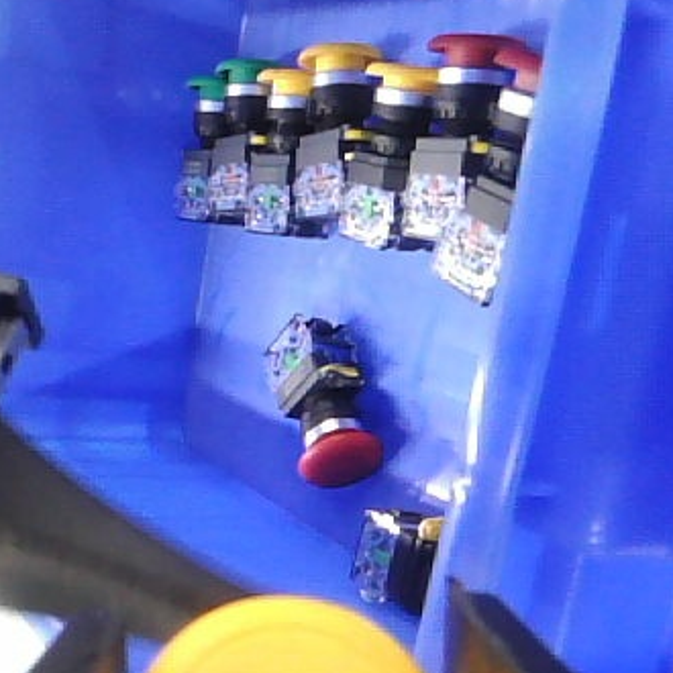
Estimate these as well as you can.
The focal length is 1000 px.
| the red-capped button at (343, 457) size along longest axis | 3.8 cm |
| the red-capped button at (343, 457) depth (from camera) | 44.7 cm |
